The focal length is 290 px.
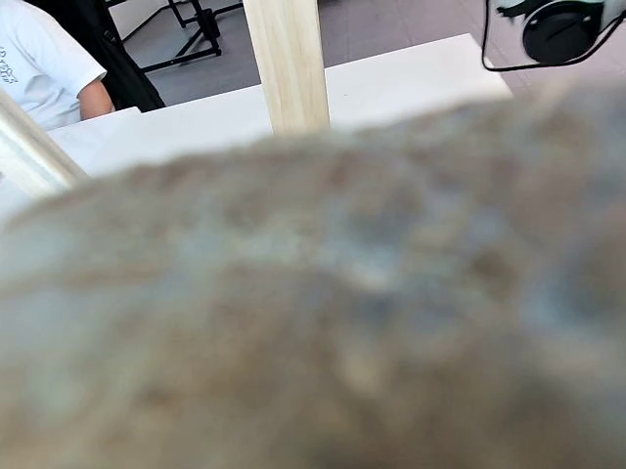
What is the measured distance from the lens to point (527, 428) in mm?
96

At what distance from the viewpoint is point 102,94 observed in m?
0.942

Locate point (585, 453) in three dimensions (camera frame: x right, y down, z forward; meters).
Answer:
(0.079, 0.061, 0.088)

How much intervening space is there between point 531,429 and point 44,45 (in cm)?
131.4

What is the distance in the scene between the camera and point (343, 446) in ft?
0.335

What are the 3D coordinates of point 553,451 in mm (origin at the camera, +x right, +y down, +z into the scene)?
(70, 61, 90)

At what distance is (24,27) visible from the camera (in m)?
0.803

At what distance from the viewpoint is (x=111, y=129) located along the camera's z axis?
0.694 meters

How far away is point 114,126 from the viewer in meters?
0.697

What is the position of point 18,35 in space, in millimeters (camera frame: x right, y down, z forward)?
(-859, -612, 803)

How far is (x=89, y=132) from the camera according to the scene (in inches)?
28.04

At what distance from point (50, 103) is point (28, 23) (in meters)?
0.217

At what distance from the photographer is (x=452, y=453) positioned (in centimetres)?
9.6

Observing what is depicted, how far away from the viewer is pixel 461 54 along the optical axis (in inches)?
20.75
